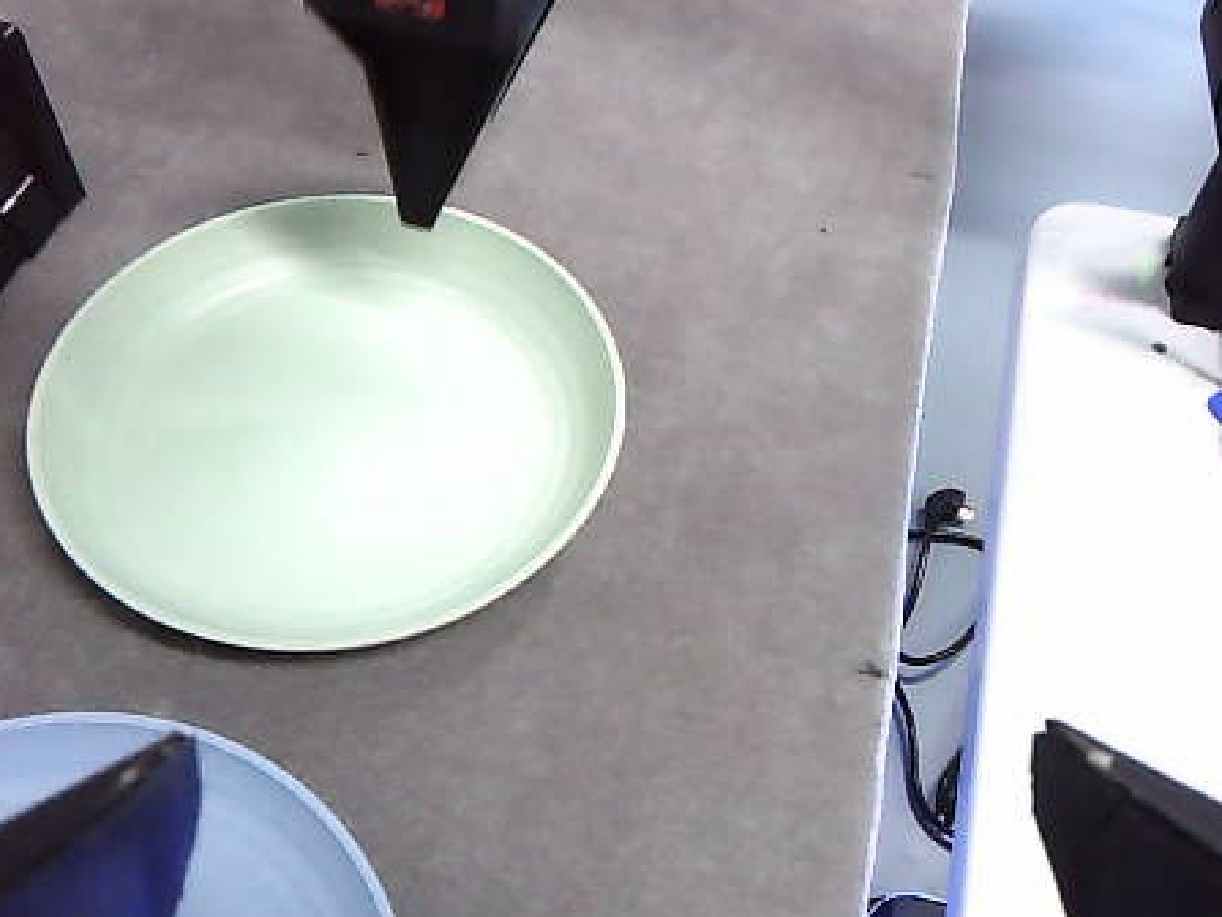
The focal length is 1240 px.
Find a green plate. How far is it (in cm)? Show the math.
Pixel: (320, 427)
Edges: (28, 423), (623, 423)
Apparent size = 623 - 28 = 595 px
Real size ≈ 19.9 cm
Distance = focal length × real size / apparent size = 1240 × 19.9 / 595 = 41.5 cm
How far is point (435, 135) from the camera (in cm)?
42.2
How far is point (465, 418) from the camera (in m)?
0.453
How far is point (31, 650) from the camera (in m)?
0.395
